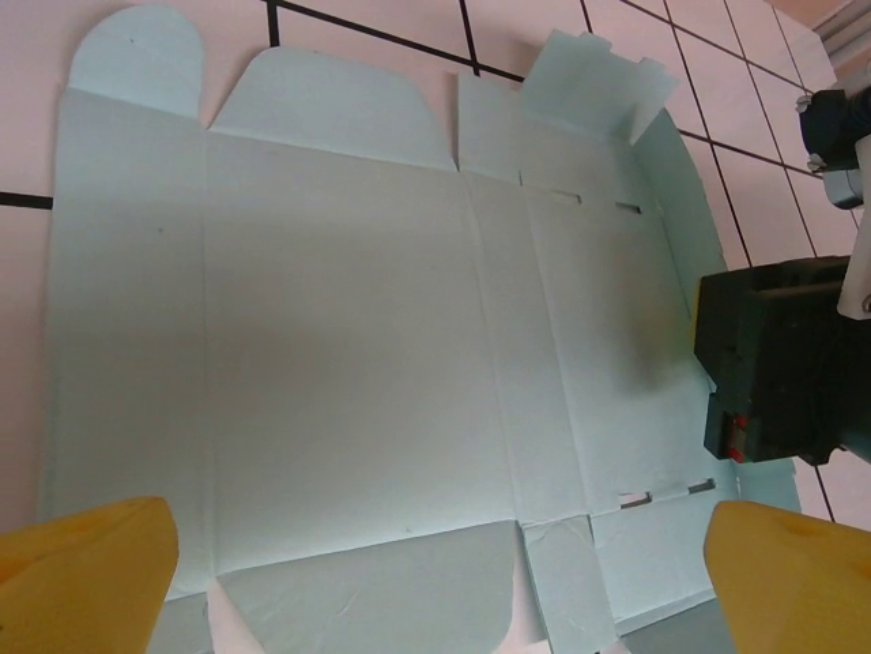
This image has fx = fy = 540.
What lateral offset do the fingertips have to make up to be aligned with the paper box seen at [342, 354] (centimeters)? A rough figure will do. Left 3 cm
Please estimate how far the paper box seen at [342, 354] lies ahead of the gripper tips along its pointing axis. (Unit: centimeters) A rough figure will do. 9 cm
